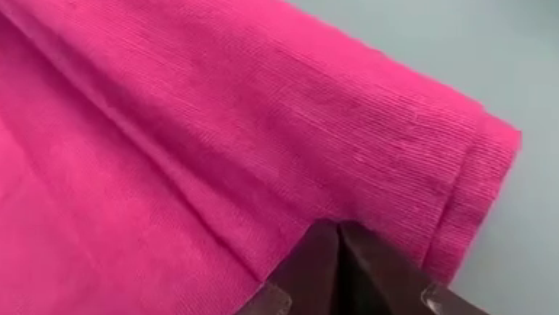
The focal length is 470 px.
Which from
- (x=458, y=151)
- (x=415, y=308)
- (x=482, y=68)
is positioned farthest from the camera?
(x=482, y=68)

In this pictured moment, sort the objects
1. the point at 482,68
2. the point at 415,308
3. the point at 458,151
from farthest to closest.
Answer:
the point at 482,68, the point at 458,151, the point at 415,308

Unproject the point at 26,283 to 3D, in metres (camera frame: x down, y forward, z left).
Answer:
(0.030, 0.111, 0.059)

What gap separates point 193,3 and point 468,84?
0.084 m

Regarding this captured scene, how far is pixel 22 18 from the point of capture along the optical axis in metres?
0.130

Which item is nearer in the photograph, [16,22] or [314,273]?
[314,273]

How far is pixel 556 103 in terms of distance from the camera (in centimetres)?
13.9

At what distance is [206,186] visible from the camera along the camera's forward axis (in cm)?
12.0

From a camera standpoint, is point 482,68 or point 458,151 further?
point 482,68

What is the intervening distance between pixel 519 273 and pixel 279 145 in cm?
6.7

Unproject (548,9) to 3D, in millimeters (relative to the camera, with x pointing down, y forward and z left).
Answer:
(-51, 160, -93)

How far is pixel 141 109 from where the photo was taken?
12.0cm

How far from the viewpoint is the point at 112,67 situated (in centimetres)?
12.0

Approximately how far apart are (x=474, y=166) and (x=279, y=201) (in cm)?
4.5

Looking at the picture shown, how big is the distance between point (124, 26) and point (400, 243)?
86mm

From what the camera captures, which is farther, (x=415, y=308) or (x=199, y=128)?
(x=199, y=128)

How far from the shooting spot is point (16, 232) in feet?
0.379

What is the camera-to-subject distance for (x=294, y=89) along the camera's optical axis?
0.351 ft

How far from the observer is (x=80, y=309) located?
0.358ft

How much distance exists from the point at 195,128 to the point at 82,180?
0.112 ft

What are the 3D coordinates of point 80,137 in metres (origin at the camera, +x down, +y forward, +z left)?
(-0.005, 0.129, 0.054)

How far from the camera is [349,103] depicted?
103 mm

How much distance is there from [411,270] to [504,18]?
4.58 inches
